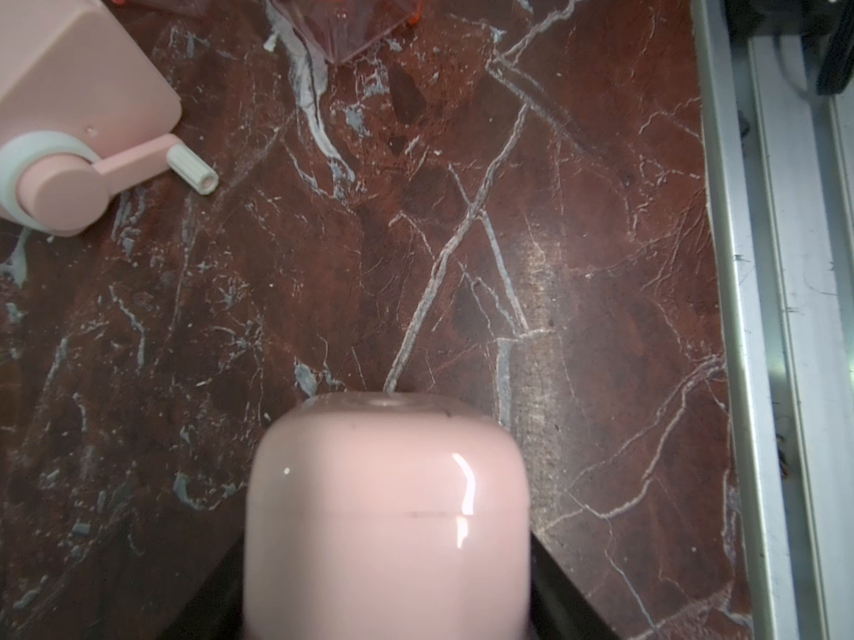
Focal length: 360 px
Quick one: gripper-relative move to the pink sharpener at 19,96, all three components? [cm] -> Go 11.7 centimeters to the left, 9.4 centimeters up and 7.1 centimeters forward.
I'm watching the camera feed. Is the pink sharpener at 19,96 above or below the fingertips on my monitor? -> The pink sharpener at 19,96 appears above the fingertips in the photo.
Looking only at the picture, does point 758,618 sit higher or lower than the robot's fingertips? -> In the picture, point 758,618 appears lower than the robot's fingertips.
